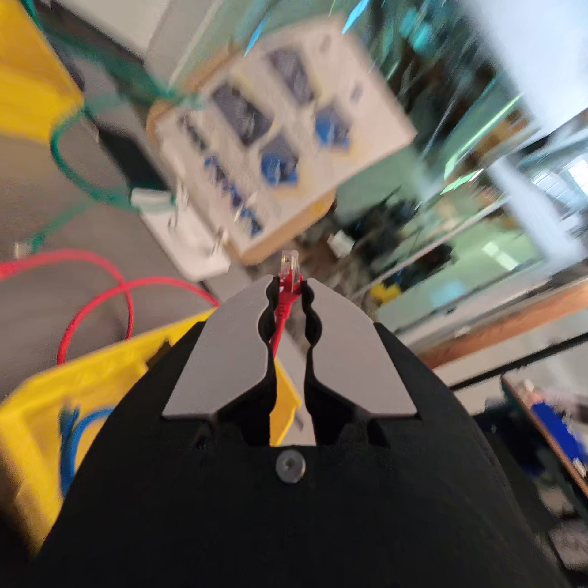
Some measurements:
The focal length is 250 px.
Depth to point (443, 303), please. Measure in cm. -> 391 centimeters
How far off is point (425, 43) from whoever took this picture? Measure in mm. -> 3315 millimeters
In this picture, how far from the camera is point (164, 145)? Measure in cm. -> 45 centimeters
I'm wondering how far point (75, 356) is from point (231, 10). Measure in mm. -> 3880 millimeters
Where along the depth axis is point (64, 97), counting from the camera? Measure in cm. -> 39 centimeters
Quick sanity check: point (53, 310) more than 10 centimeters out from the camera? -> Yes
